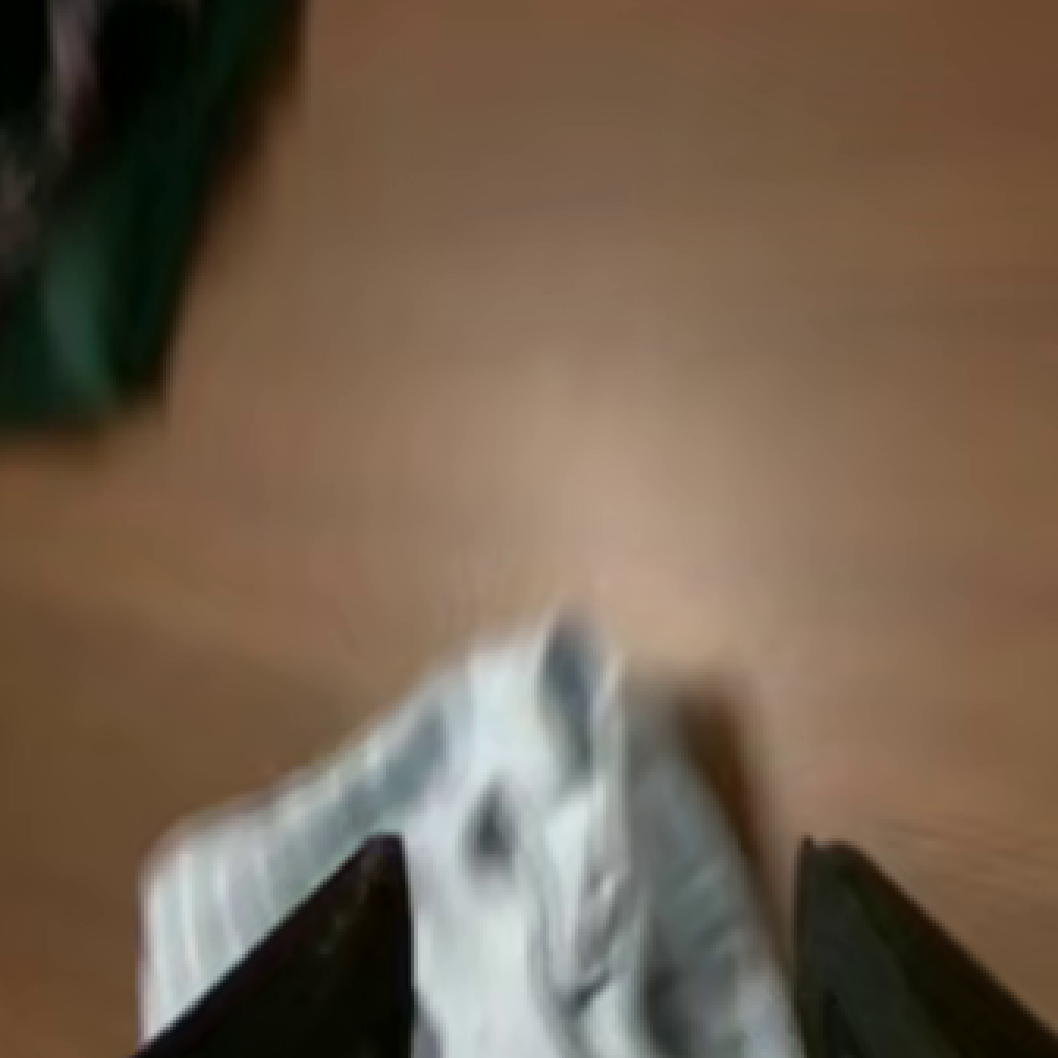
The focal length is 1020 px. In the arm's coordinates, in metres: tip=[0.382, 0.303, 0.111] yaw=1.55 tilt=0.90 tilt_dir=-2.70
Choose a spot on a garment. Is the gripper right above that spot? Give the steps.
Garment: pixel (591, 955)
Spot straight below the gripper: (931, 884)
Error right in the image ≈ -0.057 m
Error up in the image ≈ -0.013 m
Image right, in the arm's axes = (cos(yaw), sin(yaw)) = (cos(1.55), sin(1.55)) = (0.021, 1.000)
Image up, in the arm's axes = (-sin(yaw), cos(yaw)) = (-1.000, 0.021)
Move = error right × image right + error up × image up = -0.057 × (0.021, 1.000) + (-0.013) × (-1.000, 0.021) = (0.012, -0.057) m
Goal = tip + move = (0.382, 0.303) + (0.012, -0.057) = (0.394, 0.246) m
Distance to move = √(0.012² + (-0.057)²) = 0.058 m
Lined up (within 0.02 m)? 0.058 ≥ 0.02, so no
